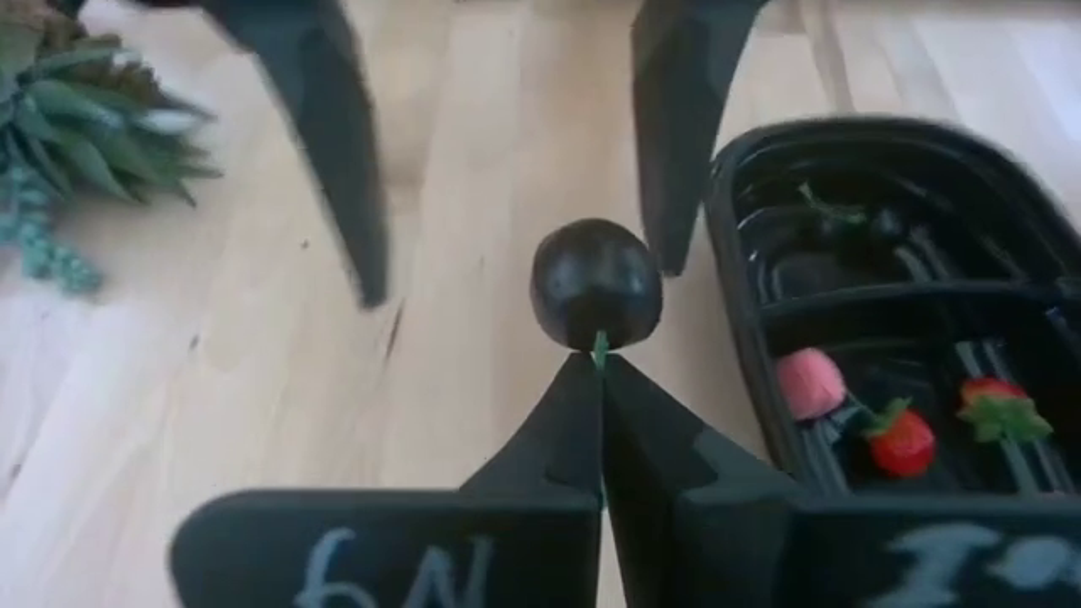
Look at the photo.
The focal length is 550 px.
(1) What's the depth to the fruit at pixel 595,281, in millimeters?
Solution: The camera is 102 mm from the fruit at pixel 595,281.
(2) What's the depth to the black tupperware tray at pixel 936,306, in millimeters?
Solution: The camera is 238 mm from the black tupperware tray at pixel 936,306.
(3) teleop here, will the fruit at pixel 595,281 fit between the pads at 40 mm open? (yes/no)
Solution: Yes.
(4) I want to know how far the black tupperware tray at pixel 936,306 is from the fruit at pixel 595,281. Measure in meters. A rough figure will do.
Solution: Best guess: 0.21 m.
